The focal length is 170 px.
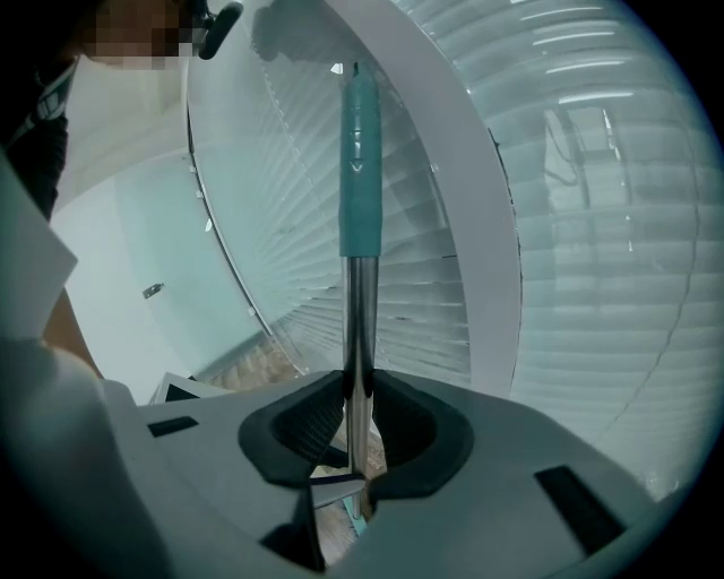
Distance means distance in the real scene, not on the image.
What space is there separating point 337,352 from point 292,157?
0.385 m

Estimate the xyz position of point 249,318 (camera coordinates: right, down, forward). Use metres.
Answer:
(-1.227, 0.349, 1.662)

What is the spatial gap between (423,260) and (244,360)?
1.837 meters

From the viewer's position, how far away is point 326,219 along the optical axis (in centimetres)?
19.4

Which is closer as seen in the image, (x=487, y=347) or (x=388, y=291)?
(x=487, y=347)

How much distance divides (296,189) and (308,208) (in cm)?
3.1

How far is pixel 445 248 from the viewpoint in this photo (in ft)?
0.379

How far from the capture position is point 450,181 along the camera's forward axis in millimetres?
81

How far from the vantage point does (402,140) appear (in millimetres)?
94

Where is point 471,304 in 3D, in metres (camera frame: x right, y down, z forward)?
(0.077, 0.013, 0.107)

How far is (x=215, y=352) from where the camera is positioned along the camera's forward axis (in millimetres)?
1414

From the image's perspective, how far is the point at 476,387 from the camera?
5.37 inches

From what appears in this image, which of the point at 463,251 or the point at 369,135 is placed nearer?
the point at 369,135

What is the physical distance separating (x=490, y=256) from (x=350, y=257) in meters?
0.083

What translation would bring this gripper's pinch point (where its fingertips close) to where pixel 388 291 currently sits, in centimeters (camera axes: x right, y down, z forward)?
(3.5, -4.8, 7.0)

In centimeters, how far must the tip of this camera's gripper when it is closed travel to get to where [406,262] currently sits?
9.5

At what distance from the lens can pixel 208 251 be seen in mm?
1380

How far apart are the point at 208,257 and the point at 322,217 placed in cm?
193.1

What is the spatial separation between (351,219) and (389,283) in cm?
9.7

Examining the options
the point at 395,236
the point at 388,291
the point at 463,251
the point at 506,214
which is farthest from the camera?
the point at 388,291

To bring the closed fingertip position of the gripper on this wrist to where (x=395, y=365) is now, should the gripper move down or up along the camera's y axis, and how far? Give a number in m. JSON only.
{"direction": "down", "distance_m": 0.067}

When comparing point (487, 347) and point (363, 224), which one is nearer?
point (363, 224)

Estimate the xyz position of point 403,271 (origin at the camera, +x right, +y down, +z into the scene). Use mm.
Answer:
(38, -13, 152)

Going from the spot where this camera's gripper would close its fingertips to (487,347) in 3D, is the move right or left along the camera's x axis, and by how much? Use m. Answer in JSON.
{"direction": "right", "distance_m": 0.105}

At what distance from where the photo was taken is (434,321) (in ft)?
0.506

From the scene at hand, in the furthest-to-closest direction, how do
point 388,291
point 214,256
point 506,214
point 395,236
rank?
point 214,256
point 388,291
point 395,236
point 506,214

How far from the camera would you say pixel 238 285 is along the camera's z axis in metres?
1.590
